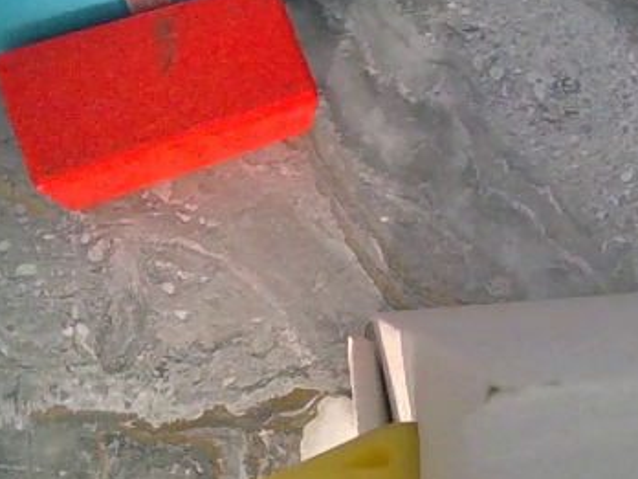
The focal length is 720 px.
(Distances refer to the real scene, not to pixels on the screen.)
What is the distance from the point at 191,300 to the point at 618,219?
113 mm

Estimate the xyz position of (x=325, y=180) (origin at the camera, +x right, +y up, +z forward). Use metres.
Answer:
(0.002, 0.015, 0.182)

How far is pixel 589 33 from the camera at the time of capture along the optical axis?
0.633 feet

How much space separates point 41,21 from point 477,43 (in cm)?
10.7

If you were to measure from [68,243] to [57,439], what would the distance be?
1.73 inches

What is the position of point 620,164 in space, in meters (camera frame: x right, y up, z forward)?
(0.083, 0.021, 0.189)

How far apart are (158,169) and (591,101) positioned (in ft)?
0.380

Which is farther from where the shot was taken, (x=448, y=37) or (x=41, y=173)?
(x=448, y=37)

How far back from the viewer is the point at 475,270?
0.182 metres

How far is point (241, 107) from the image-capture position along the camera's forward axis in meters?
0.152

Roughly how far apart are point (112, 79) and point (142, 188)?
34 mm

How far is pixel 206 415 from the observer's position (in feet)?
0.569

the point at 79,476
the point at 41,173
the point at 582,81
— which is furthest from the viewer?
the point at 582,81

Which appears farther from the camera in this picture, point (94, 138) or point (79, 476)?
point (79, 476)

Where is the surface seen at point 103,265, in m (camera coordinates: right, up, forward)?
(-0.050, -0.006, 0.176)

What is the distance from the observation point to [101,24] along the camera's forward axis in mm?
152

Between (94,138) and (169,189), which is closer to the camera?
(94,138)

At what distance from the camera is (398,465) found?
79 millimetres

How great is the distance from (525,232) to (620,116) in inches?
1.75

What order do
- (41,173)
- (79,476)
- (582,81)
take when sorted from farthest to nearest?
(582,81), (79,476), (41,173)

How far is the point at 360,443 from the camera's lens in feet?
0.278

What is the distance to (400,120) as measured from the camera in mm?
186

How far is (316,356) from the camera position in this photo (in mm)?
177
